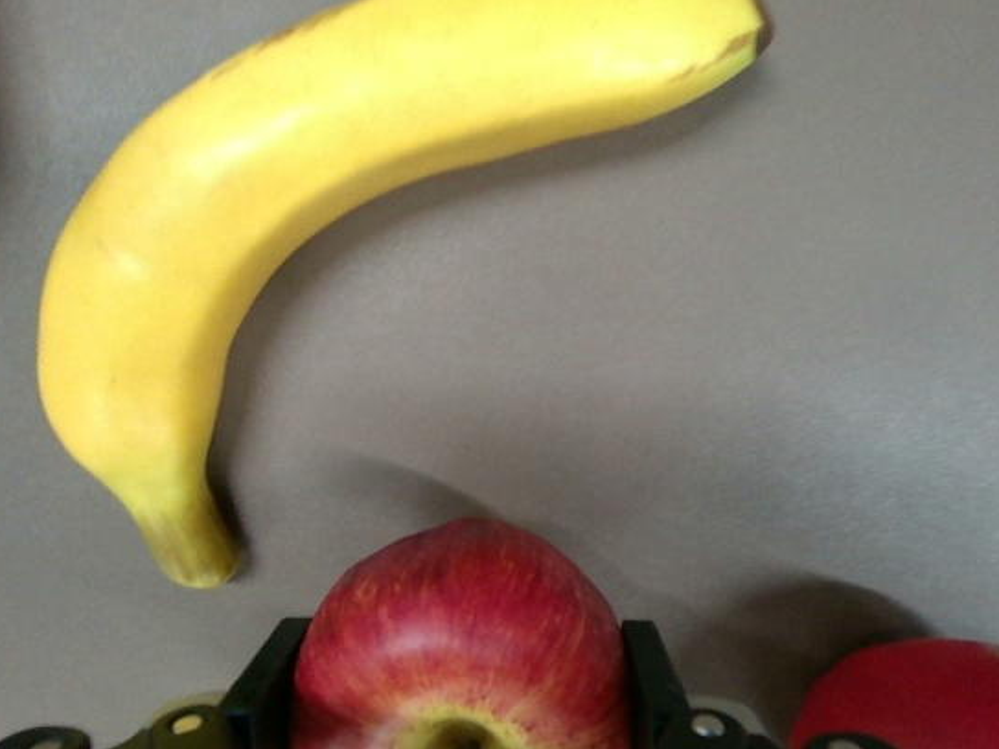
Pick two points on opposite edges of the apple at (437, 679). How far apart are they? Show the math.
Physical size ~ 6.2 cm
Edges: (295, 679), (624, 679)
Size in the image = 624 - 295 = 329 px
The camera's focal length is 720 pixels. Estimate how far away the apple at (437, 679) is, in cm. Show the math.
Depth = focal length * physical size / size in the image = 720 * 6.2 / 329 = 13.6 cm
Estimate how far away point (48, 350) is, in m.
0.150
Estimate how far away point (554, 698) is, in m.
0.125
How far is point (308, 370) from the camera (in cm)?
18.3
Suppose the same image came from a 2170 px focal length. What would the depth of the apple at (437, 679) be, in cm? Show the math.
Depth = focal length * physical size / size in the image = 2170 * 6.2 / 329 = 40.9 cm
